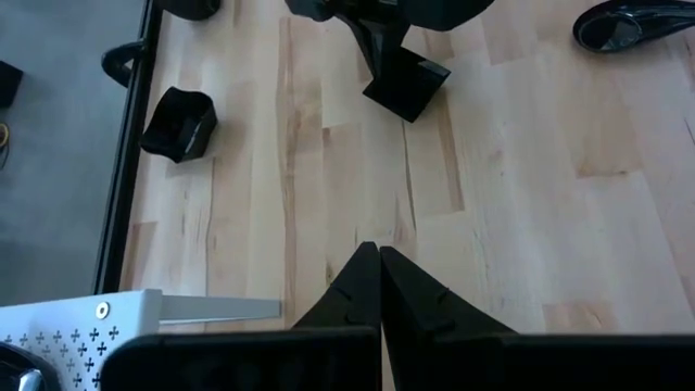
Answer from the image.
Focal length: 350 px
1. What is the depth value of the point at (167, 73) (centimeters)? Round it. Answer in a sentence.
The camera is separated from the point at (167, 73) by 50 cm.
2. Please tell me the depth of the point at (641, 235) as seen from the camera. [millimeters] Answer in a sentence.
From where the picture was taken, the point at (641, 235) is about 250 mm away.
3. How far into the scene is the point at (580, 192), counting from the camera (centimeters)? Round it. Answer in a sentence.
Along the camera's viewing axis, the point at (580, 192) is 27 cm out.
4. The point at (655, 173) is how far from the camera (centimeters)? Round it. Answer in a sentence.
The point at (655, 173) has a depth from the camera of 26 cm.
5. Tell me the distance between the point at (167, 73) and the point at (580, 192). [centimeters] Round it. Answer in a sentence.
The point at (167, 73) and the point at (580, 192) are 53 cm apart.
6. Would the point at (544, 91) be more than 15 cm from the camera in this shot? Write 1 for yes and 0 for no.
1
